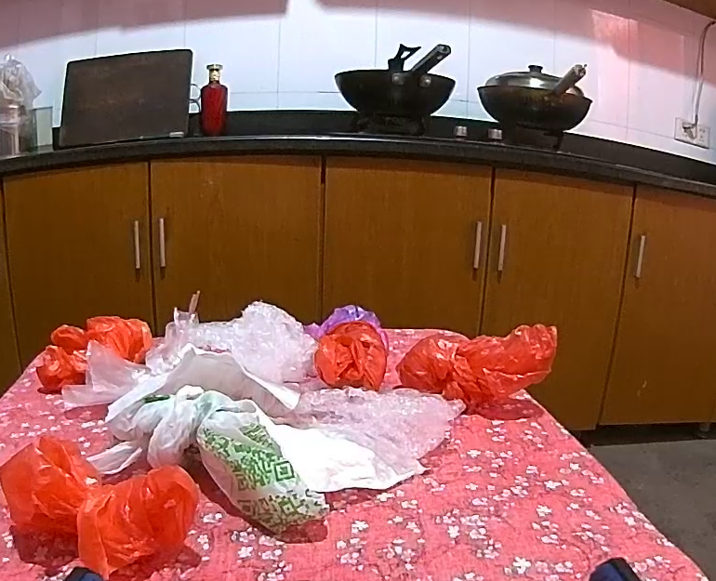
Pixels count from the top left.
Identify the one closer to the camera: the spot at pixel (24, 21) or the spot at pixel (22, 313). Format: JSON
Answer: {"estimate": "spot at pixel (22, 313)"}
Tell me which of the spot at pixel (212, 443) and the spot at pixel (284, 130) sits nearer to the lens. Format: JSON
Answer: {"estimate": "spot at pixel (212, 443)"}
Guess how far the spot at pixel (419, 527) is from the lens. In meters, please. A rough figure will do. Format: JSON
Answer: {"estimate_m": 0.3}
